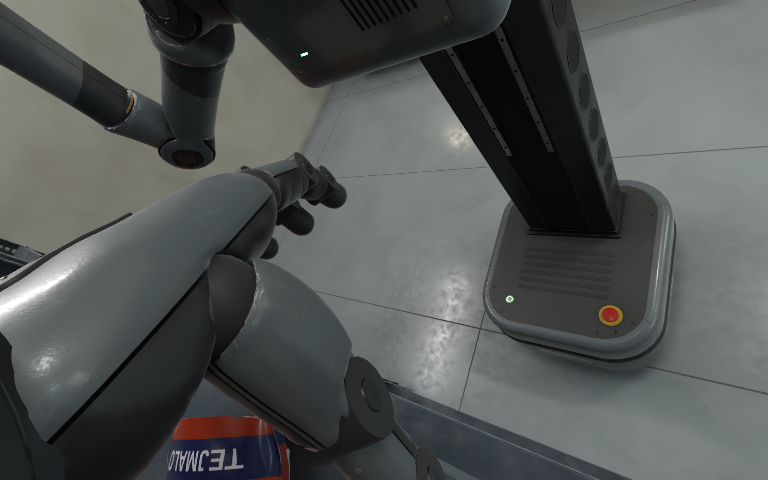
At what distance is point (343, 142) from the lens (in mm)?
2344

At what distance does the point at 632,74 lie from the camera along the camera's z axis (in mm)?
1398

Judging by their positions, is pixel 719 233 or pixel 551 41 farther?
pixel 719 233

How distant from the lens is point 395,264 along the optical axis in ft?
5.422

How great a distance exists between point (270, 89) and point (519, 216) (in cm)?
189.3

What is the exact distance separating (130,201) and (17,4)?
85.2 cm

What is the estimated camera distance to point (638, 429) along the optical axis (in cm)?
94.6

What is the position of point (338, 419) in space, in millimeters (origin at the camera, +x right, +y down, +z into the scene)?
(-11, 44, 93)

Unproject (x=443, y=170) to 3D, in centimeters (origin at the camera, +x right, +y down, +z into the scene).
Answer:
(27.2, -31.7, 173.9)

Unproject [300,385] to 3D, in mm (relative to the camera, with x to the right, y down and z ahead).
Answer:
(-19, 33, 86)

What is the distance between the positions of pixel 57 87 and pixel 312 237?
1.584 meters

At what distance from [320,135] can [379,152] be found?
0.655 metres

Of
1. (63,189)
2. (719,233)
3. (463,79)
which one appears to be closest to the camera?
(463,79)

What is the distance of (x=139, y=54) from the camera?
1.842m

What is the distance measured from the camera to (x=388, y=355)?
1.465m

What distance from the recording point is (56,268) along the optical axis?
6.4 centimetres

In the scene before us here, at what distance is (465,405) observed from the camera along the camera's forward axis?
3.984 ft

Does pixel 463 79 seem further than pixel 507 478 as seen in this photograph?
Yes

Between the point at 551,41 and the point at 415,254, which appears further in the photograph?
the point at 415,254

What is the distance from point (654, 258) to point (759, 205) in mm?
420

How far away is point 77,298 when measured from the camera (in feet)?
0.189

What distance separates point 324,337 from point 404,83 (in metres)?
2.356

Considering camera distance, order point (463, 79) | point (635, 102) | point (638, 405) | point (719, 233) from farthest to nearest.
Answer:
1. point (635, 102)
2. point (719, 233)
3. point (638, 405)
4. point (463, 79)
